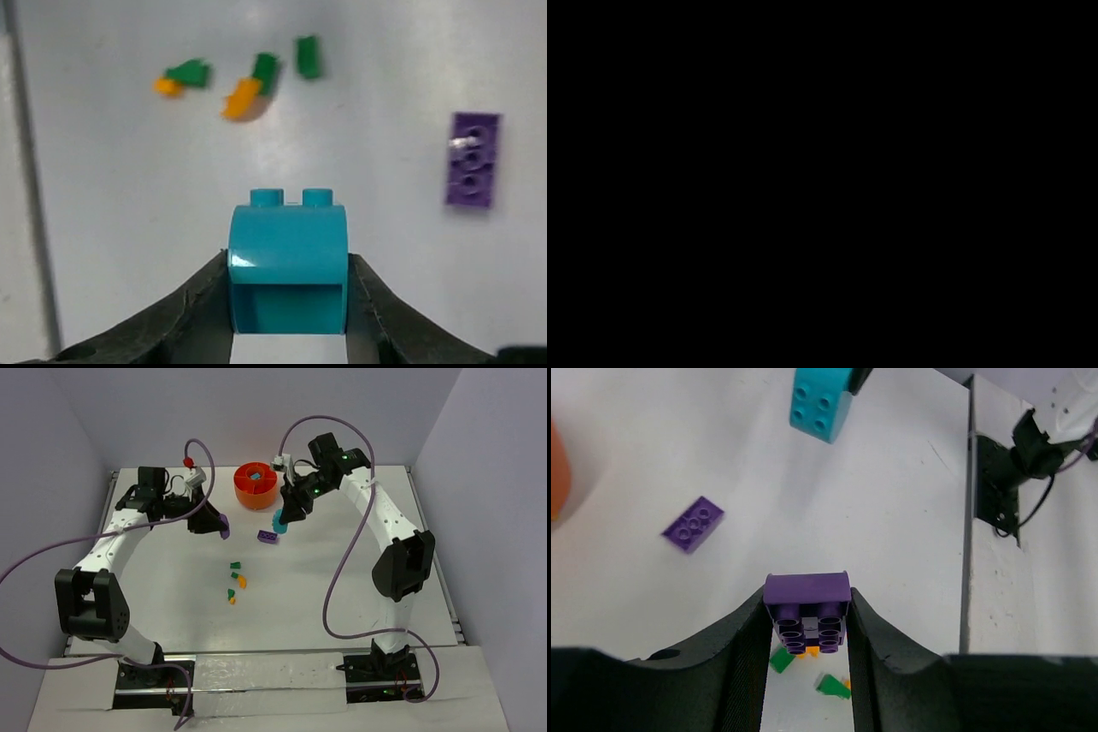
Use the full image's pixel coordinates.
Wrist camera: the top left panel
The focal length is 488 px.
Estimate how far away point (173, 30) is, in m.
0.40
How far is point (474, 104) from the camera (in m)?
0.34
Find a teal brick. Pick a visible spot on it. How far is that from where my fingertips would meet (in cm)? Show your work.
Where the fingertips would meet: pixel (290, 262), depth ≈ 14.9 cm
Teal brick: pixel (286, 260), depth ≈ 12.8 cm
Ahead = object depth - fingertip depth = 12.8 - 14.9 = -2.1 cm
Right of the fingertips ≈ 0.0 cm
Down from the fingertips ≈ -0.3 cm
Total distance = √(ahead² + right² + down²) = √((-2.1)² + 0.0² + (-0.3)²) = 2.1 cm
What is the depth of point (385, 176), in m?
0.36
